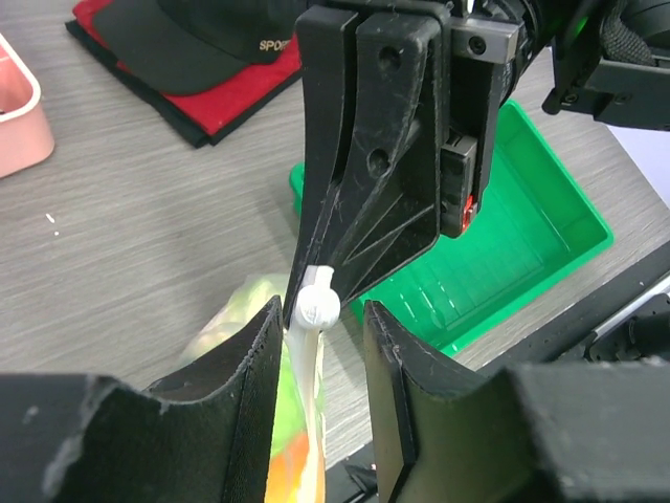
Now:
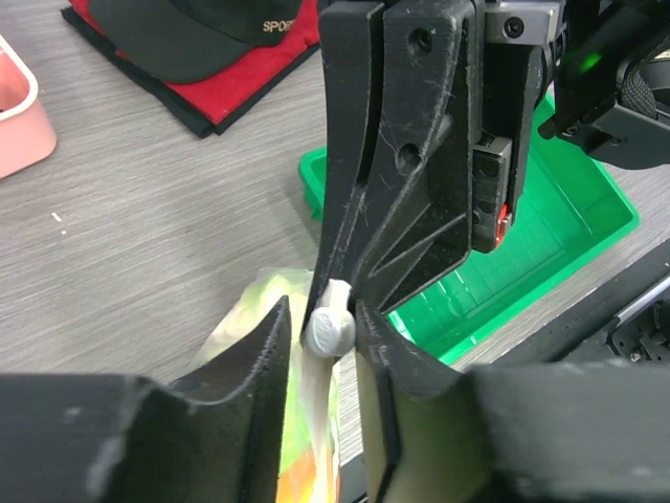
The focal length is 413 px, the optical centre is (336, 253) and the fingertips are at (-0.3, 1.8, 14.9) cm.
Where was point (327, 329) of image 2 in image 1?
[314, 304]
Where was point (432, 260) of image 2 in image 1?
[404, 244]
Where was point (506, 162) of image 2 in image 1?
[470, 161]
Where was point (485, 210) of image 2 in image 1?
[451, 201]
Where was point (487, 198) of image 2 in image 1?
[453, 192]
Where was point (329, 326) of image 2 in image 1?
[315, 301]
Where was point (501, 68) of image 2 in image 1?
[470, 74]
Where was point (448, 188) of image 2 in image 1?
[418, 182]
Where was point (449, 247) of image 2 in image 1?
[419, 233]
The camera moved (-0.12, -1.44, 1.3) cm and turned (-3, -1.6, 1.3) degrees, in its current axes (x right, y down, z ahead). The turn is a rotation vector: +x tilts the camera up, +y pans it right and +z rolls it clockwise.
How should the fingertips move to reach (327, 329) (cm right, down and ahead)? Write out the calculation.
Same point in image 1: (314, 304)
Lens distortion: small
Without the rotation = (314, 304) rotated by (3, 1.6, -1.3) degrees = (327, 282)
Parallax in y = 282 - 329 = -47 px
Pixels from centre = 282 - 253 = 29 px
Depth = (focal length * move down - pixels from centre * move ahead) / parallax = (413 * (-1.44) - 29 * 1.3) / (-47) = (-594.72 - 37.7) / (-47) = -632.42 / (-47) = 13.5 cm
Right of the camera = (x - centre x) * depth / focal length = (327 - 336) * 13.5 / 413 = -0.3 cm
Down from the camera = (y - centre y) * depth / focal length = (329 - 253) * 13.5 / 413 = 2.5 cm
Offset = (right, down, depth) - fingertips = (-0.3, 2.5, 13.5) - (-0.3, 1.8, 14.9) = (0.0, 0.7, -1.4) cm
Would closing now pinch that exact spot? yes
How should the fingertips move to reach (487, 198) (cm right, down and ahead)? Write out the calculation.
Same point in image 1: (453, 192)
Lens distortion: small
Without the rotation = (453, 192) rotated by (3, 1.6, -1.3) degrees = (465, 166)
Parallax in y = 166 - 198 = -32 px
Pixels from centre = 166 - 253 = -87 px
Depth = (focal length * move down - pixels from centre * move ahead) / parallax = (413 * (-1.44) - (-87) * 1.3) / (-32) = (-594.72 - (-113.1)) / (-32) = -481.62 / (-32) = 15.1 cm
Right of the camera = (x - centre x) * depth / focal length = (487 - 336) * 15.1 / 413 = 5.5 cm
Down from the camera = (y - centre y) * depth / focal length = (198 - 253) * 15.1 / 413 = -2.0 cm
Offset = (right, down, depth) - fingertips = (5.5, -2.0, 15.1) - (-0.3, 1.8, 14.9) = (5.8, -3.8, 0.2) cm
Would closing now pinch that exact spot? no
